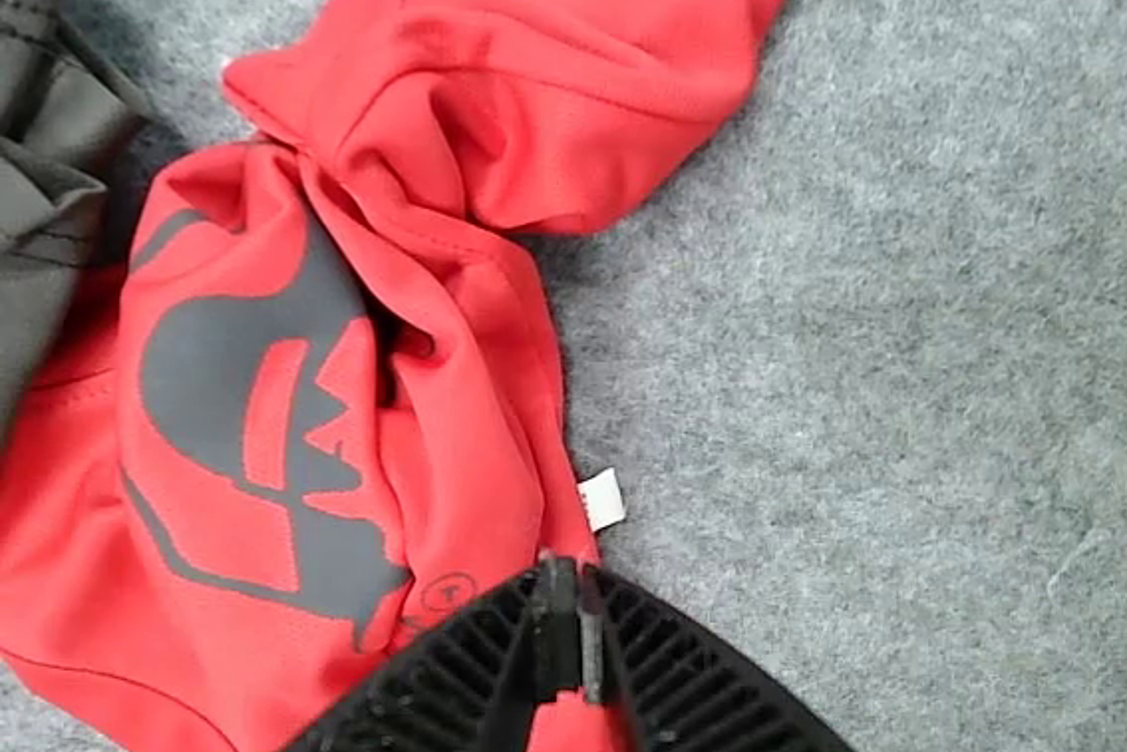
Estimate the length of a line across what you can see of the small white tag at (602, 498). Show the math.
Real size ≈ 1.5 cm
Opposite edges: (594, 471), (611, 526)
Size in the image = √((611 − 594)² + (526 − 471)²) = 58 px
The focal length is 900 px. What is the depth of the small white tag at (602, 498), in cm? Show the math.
Distance from the camera = focal length × real size ÷ size in the image = 900 × 1.5 ÷ 58 = 23.3 cm
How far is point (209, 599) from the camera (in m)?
0.18
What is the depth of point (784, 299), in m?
0.22
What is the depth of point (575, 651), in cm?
12.4
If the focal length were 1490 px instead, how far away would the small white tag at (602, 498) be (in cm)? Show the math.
Distance from the camera = focal length × real size ÷ size in the image = 1490 × 1.5 ÷ 58 = 38.5 cm
